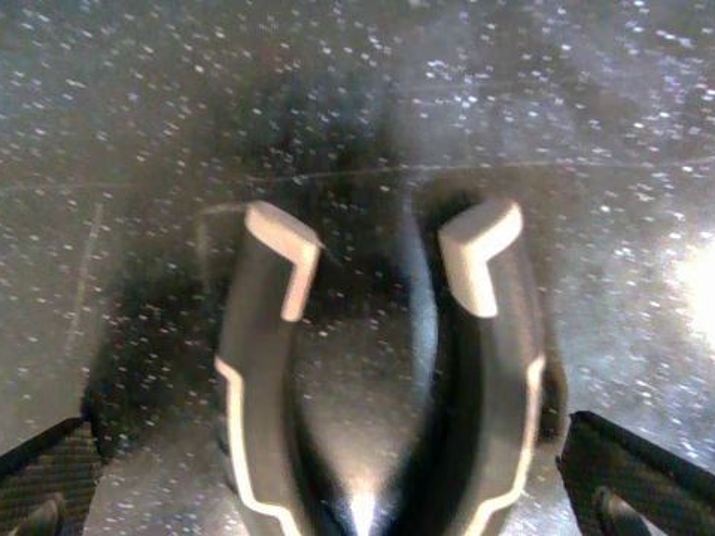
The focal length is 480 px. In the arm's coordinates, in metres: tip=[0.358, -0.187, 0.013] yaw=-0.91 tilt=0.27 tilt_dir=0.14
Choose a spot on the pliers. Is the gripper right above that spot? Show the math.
Pliers: pixel (474, 481)
Spot straight below the gripper: (318, 444)
Gap right in the image ≈ 0.026 m
Gap up in the image ≈ 0.000 m
Image right, in the arm's axes = (cos(yaw), sin(yaw)) = (cos(-0.91), sin(-0.91)) = (0.614, -0.790)
Image up, in the arm's axes = (-sin(yaw), cos(yaw)) = (0.790, 0.614)
Move = gap right × image right + gap up × image up = 0.026 × (0.614, -0.790) + 0.000 × (0.790, 0.614) = (0.016, -0.021) m
Goal = tip + move = (0.358, -0.187) + (0.016, -0.021) = (0.374, -0.208) m
Distance to move = √(0.016² + (-0.021)²) = 0.026 m
Lined up (within 0.02 m)? 0.026 ≥ 0.02, so no
